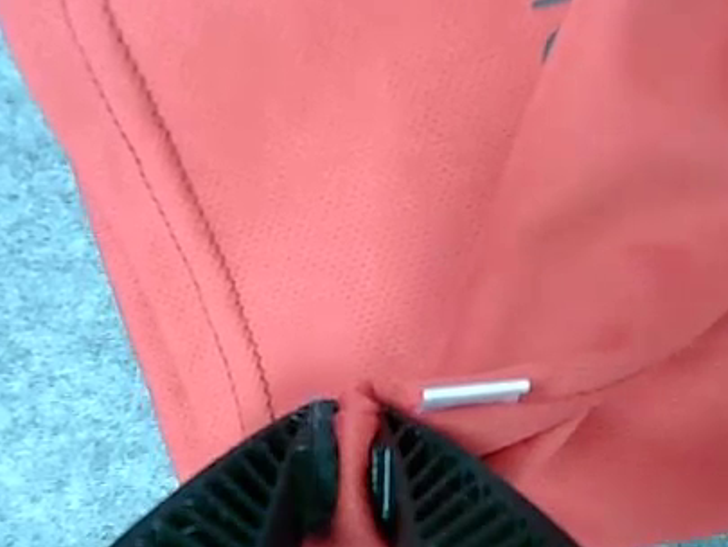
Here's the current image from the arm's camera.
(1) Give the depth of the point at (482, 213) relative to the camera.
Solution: about 14 centimeters
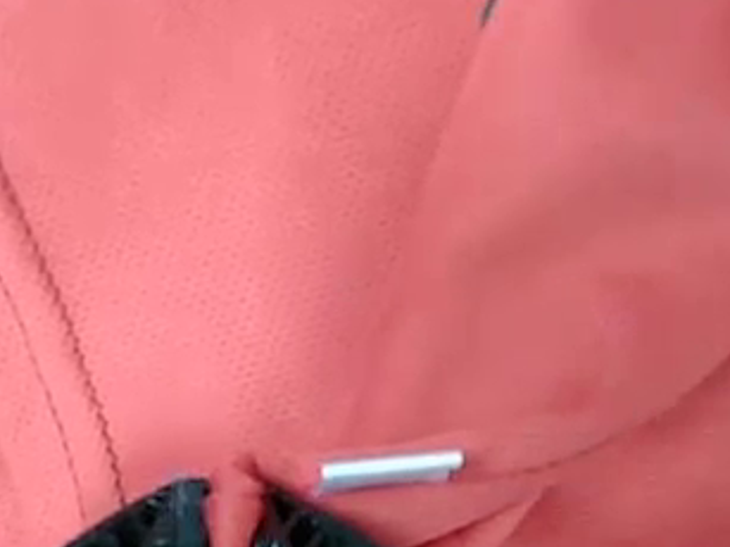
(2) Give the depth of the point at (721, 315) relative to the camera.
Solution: about 14 centimeters
